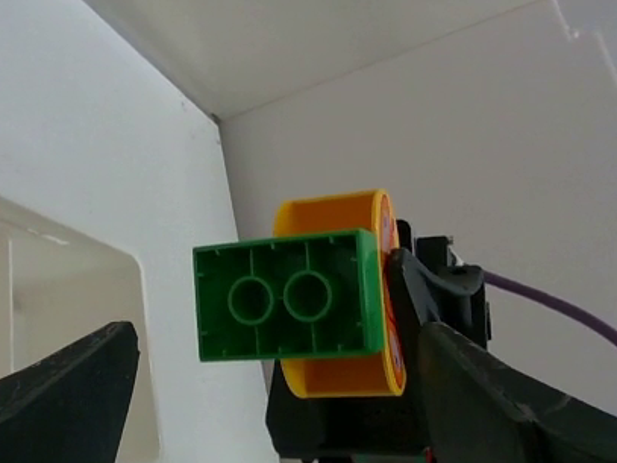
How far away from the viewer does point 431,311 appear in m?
0.209

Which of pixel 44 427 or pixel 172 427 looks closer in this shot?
pixel 44 427

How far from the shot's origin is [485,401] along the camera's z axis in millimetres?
96

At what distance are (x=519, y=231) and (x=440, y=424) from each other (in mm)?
677

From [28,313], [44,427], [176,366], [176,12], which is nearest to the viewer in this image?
[44,427]

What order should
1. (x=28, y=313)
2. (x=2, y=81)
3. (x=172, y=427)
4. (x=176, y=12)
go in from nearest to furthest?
(x=28, y=313) < (x=2, y=81) < (x=172, y=427) < (x=176, y=12)

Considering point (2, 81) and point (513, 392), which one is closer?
point (513, 392)

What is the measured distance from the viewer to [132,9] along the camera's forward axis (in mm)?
697

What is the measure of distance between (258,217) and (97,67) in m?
0.341

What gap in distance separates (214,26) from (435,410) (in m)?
0.702

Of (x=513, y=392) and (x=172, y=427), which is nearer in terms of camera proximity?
(x=513, y=392)

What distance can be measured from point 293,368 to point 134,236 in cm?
42.7

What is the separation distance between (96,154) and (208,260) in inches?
17.12

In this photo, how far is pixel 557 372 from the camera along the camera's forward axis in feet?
2.299

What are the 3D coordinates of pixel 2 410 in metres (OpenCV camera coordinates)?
(-0.046, 0.027, 0.087)

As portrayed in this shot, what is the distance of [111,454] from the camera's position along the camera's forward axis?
128 mm

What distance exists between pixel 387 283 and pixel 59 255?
250 millimetres

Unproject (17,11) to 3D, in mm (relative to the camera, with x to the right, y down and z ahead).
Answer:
(-247, -186, 511)

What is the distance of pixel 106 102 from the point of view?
1.993 feet

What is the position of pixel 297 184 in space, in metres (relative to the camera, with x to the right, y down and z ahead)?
(-0.015, -0.068, 0.882)

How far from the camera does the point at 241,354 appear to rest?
0.162m

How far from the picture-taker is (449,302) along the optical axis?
23.9 cm

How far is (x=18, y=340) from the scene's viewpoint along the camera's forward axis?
0.387 meters
